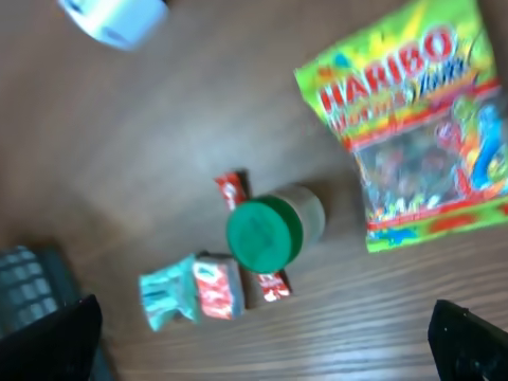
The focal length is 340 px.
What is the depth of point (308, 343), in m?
0.387
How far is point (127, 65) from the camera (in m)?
0.448
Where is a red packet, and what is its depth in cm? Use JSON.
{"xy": [271, 285], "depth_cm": 38.9}
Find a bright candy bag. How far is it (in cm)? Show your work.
Position in the image: (400, 88)
Edge pixels: (378, 22), (466, 230)
Apparent span = sqrt((466 - 378)^2 + (230 - 22)^2) = 226 px
True span ≈ 17.8 cm
Depth = focal length * true span / apparent span = 340 * 17.8 / 226 = 26.8 cm
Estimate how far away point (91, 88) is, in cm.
49.3
